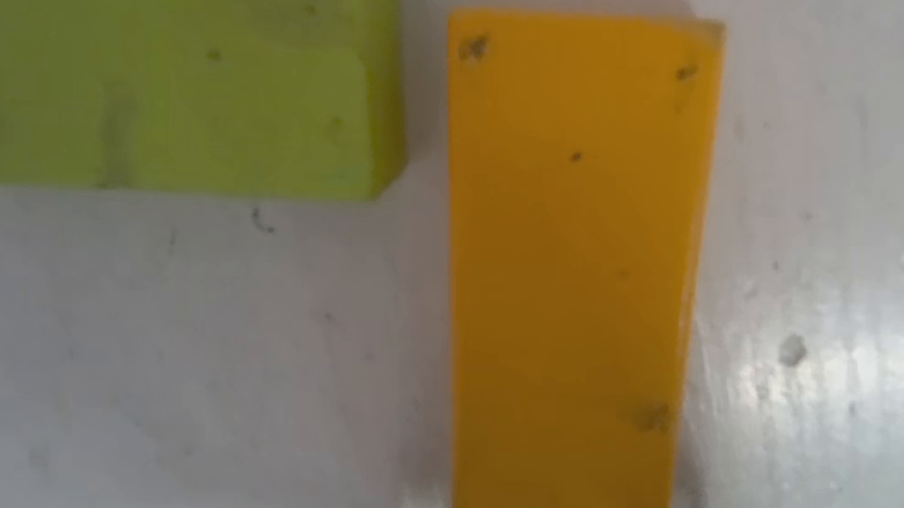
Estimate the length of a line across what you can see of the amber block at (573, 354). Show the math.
True size ≈ 2.7 cm
Edge pixels: (452, 348), (685, 361)
Size in the image = sqrt((685 - 452)^2 + (361 - 348)^2) = 233 px
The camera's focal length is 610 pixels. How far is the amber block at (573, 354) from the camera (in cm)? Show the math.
Distance = focal length * true size / size in the image = 610 * 2.7 / 233 = 7.1 cm
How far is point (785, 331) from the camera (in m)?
0.09
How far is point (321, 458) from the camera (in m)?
0.10
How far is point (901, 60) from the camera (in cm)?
7.4
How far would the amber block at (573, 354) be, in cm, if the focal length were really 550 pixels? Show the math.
Distance = focal length * true size / size in the image = 550 * 2.7 / 233 = 6.4 cm
